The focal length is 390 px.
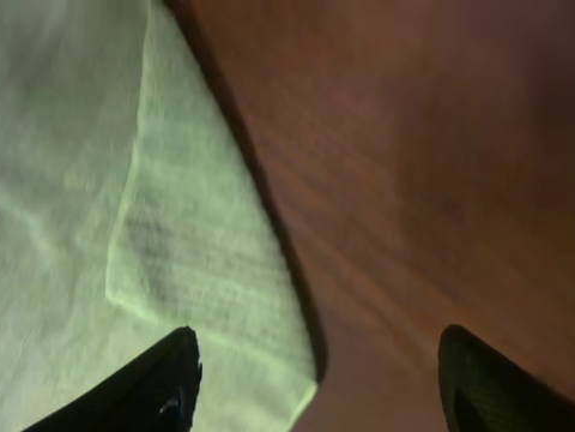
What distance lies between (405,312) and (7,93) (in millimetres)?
273

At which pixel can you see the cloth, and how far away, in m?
[54, 179], 0.238 m

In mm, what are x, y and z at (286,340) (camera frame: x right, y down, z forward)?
(0, 77, 241)

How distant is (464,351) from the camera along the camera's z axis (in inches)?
3.08

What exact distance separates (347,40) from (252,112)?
0.074 m

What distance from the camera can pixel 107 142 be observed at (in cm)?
23.8

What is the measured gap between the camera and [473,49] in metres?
0.235

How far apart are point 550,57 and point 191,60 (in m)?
0.226

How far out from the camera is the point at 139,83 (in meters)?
0.237

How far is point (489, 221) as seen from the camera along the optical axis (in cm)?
24.0

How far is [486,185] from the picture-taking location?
0.239 meters

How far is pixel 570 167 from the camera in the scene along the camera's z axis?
238 millimetres

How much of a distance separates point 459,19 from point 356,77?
75 millimetres

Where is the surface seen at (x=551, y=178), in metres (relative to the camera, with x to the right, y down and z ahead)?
(0.171, -0.024, 0.239)

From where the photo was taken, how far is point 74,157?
0.238m
